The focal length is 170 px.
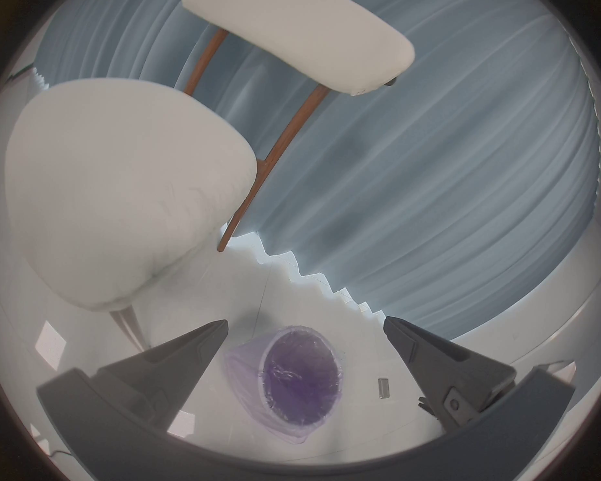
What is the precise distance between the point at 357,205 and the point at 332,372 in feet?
1.743

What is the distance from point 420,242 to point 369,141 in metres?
0.445

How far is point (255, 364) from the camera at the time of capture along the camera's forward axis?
27.1 centimetres

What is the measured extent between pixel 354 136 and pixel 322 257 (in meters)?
0.458

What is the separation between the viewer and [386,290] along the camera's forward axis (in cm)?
80.2

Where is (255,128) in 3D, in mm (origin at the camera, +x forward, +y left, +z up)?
(434, 134, 331)

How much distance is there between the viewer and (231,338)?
45.8 centimetres

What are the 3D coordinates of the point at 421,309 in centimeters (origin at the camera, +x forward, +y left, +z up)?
(90.3, -78.9, -45.3)

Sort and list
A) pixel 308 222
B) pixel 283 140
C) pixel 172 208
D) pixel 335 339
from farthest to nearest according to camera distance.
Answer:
1. pixel 335 339
2. pixel 308 222
3. pixel 283 140
4. pixel 172 208

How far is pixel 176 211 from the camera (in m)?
0.116

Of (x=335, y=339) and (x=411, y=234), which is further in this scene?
(x=335, y=339)

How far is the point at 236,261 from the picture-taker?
627 millimetres

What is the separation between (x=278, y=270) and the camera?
736 mm

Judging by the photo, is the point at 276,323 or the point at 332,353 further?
the point at 276,323

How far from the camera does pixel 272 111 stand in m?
0.410

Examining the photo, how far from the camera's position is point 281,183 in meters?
0.531

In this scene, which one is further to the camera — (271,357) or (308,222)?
(308,222)

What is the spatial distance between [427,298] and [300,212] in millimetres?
922

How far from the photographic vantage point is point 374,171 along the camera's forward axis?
1.681 feet

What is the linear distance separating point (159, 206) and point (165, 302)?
17.34 inches

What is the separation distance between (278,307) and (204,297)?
279 mm

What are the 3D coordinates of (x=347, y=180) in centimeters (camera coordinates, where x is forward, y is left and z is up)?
(46.1, -13.5, 17.4)

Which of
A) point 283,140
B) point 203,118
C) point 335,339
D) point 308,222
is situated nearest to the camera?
point 203,118
